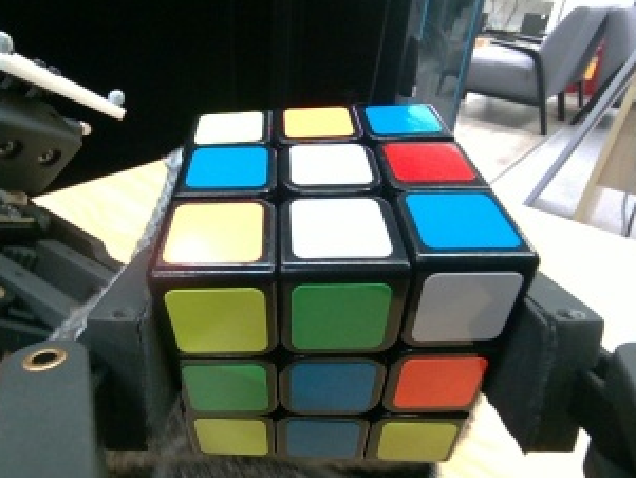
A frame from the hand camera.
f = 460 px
What's the length of the vector from point (294, 282) to point (615, 187)? In m, please. Digits only.

1.64

What's the length of the vector from point (381, 89) to point (480, 60)? In m, please. Digits only.

1.59

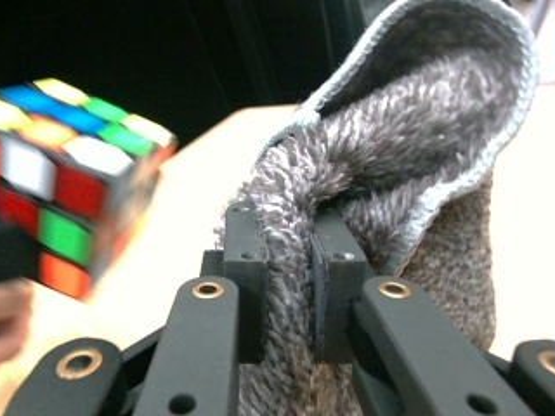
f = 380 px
What's the length of the vector from point (363, 200) to point (479, 290)? In m, please. Digits only.

0.05

What's the length of the vector from point (446, 122) to point (470, 224)? In m, please. Digits only.

0.04

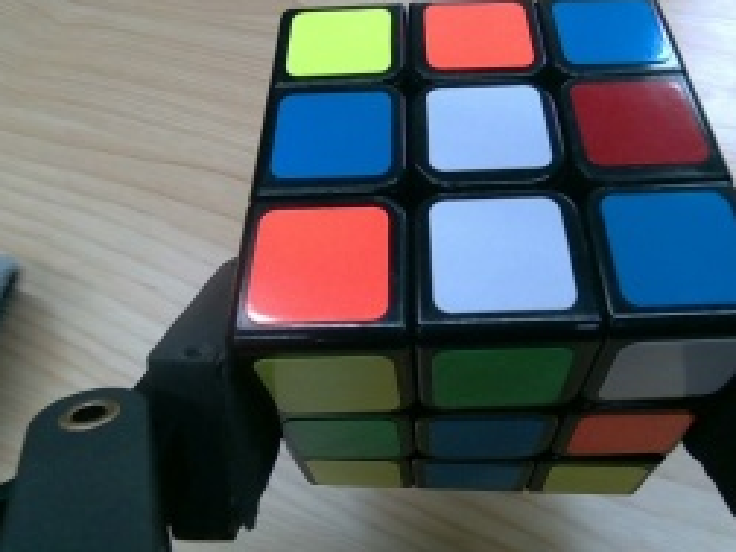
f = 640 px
What's the length of the vector from point (670, 299) to point (515, 424)? In m, please. Digits only.

0.03

What's the length of the vector from point (305, 24) to point (360, 205)? In m, please. Digits only.

0.03

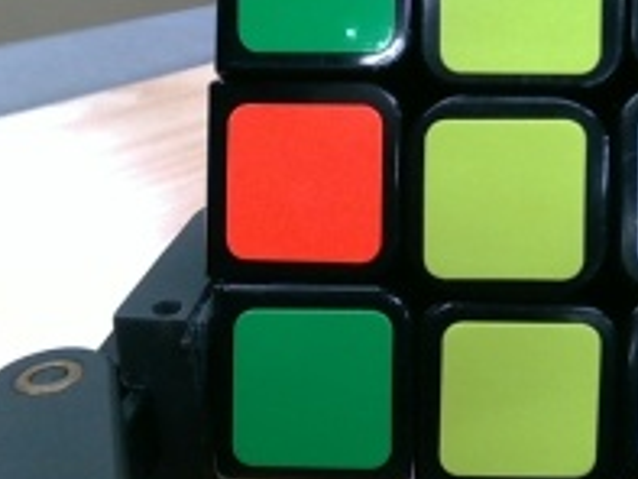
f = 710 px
What's the length of the vector from point (490, 24) to point (561, 176)? In m, please. Digits only.

0.02

What's the length of the vector from point (273, 131) to point (552, 211)? In m, please. Digits only.

0.03

